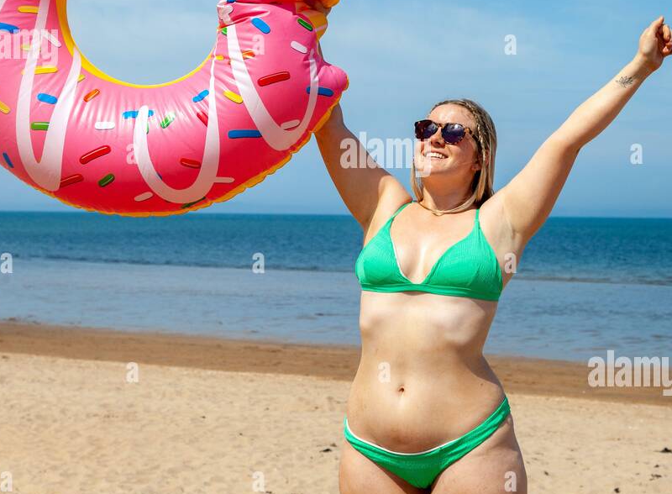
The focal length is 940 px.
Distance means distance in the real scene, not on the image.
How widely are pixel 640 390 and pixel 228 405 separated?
13.9 ft

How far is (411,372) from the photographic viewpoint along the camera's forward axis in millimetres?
2545

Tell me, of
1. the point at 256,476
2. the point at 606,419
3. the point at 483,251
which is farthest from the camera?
the point at 606,419

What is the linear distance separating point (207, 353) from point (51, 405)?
3706 millimetres

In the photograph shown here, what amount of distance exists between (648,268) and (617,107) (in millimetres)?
30168

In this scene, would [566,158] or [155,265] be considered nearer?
[566,158]

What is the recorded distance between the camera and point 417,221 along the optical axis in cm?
268

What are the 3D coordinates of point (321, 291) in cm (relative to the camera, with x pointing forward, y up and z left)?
(2024, -96, 31)

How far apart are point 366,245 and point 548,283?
2081 cm

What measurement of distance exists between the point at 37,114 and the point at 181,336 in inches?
407

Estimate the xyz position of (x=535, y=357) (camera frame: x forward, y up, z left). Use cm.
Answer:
(1121, -132, -239)

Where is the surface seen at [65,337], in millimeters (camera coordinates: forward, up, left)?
(12924, -1208, 3629)

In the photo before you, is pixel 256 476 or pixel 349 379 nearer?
pixel 256 476

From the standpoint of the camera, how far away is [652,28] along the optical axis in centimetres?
257

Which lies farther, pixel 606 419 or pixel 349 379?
pixel 349 379

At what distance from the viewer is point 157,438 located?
6988 mm

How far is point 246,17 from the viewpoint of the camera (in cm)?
292

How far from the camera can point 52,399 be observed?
324 inches

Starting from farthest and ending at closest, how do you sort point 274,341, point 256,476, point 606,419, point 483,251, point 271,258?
point 271,258 > point 274,341 > point 606,419 > point 256,476 > point 483,251

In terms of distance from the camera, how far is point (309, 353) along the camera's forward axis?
1159 cm

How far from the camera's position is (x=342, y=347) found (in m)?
12.1

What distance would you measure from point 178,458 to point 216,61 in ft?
13.6

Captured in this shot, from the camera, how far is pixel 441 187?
272 cm
